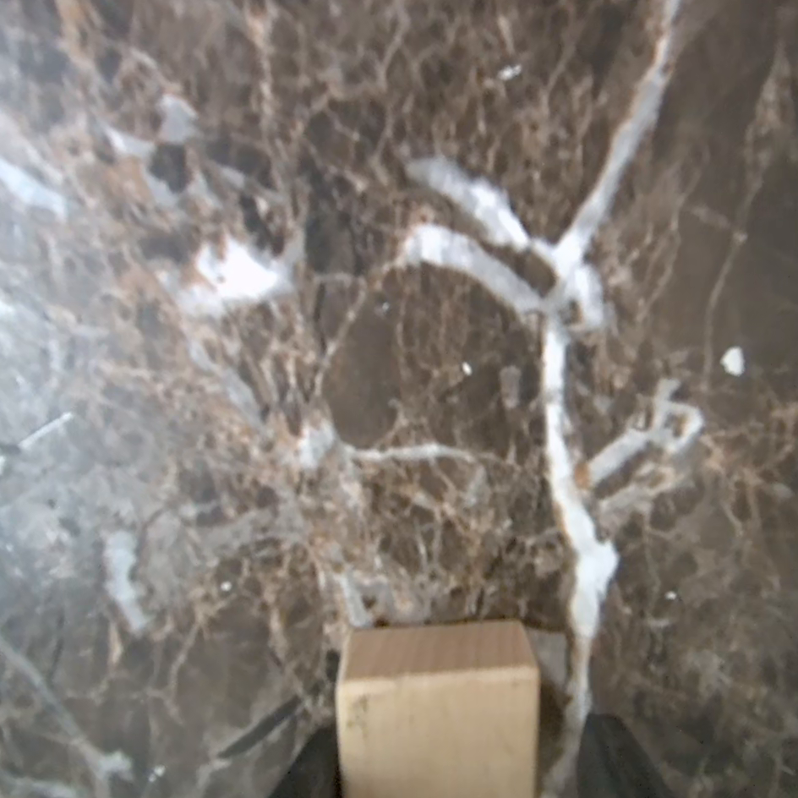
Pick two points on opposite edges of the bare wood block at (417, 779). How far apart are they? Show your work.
Physical size ~ 2.8 cm
Opposite edges: (341, 779), (536, 779)
Size in pixels = 536 - 341 = 195 px
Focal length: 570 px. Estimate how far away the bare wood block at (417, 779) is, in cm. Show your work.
Distance = focal length * physical size / size in pixels = 570 * 2.8 / 195 = 8.2 cm
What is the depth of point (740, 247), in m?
0.088
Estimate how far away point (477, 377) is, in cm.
8.8
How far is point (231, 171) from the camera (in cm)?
7.8
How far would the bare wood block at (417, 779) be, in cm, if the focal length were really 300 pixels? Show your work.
Distance = focal length * physical size / size in pixels = 300 * 2.8 / 195 = 4.3 cm
